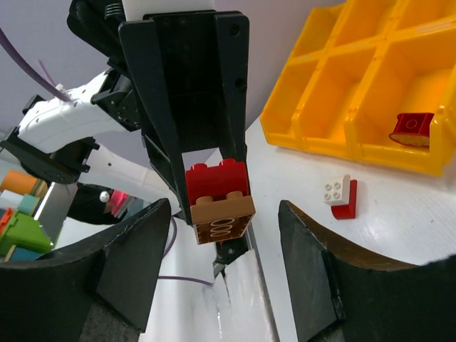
The axial distance from the jaws to the yellow tray at column 371, row 60 is 31.1 centimeters.
The lateral shift required before the jaws line up with the yellow tray at column 371, row 60 is 21.0 centimeters right.
